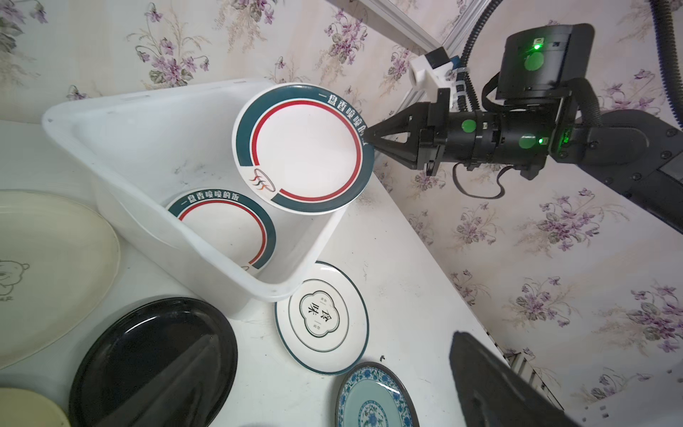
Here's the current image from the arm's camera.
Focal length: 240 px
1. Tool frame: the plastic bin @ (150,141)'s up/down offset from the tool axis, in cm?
up: 1.4 centimeters
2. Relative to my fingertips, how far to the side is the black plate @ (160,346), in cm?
left: 20.9 centimeters
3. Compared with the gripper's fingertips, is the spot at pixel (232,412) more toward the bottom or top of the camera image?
bottom
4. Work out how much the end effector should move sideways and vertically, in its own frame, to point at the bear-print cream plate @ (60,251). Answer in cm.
left: 34.2 centimeters; down: 8.9 centimeters
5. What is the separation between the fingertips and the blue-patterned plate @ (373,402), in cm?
36.7 centimeters
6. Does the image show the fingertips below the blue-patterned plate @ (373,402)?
no
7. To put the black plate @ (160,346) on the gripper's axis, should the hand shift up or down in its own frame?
down
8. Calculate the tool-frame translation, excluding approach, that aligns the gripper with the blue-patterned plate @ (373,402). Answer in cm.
right: 6.0 centimeters; down: 33.1 centimeters
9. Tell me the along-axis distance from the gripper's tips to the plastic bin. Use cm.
30.6 centimeters
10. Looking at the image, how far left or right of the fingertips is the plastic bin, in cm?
left: 27.4 centimeters
